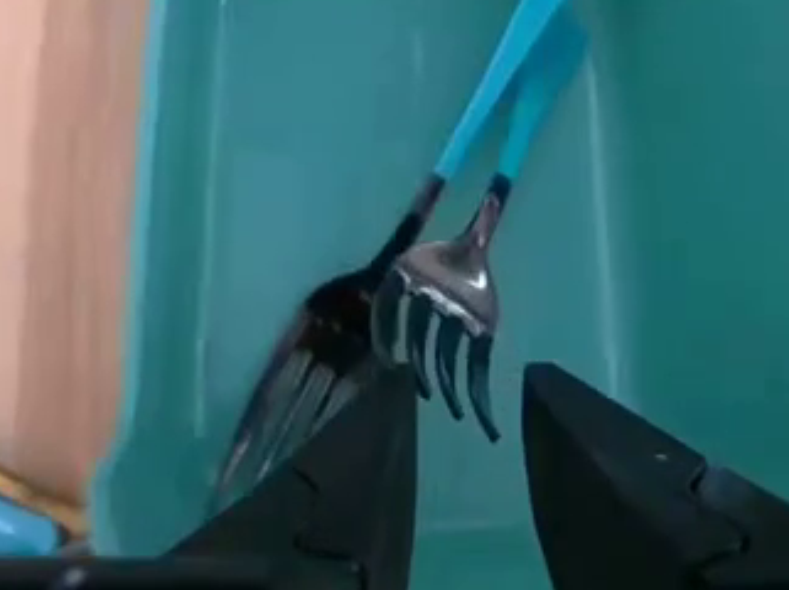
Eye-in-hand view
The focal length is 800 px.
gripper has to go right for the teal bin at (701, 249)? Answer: Yes
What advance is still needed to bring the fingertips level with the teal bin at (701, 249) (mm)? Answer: About 98 mm
